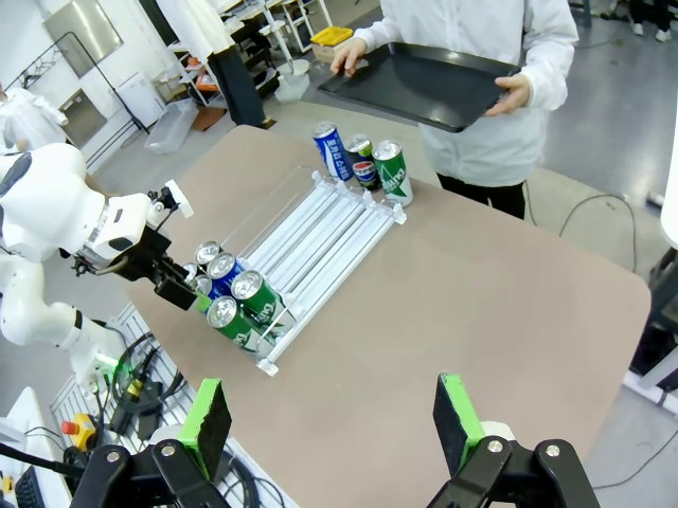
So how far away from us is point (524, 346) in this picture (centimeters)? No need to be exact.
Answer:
Point (524, 346) sits about 51 centimeters away.
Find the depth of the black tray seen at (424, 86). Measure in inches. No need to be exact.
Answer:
The camera is 25 inches from the black tray seen at (424, 86).
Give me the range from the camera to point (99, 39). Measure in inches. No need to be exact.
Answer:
Its depth is about 116 inches.
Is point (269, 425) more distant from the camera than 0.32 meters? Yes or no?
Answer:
yes
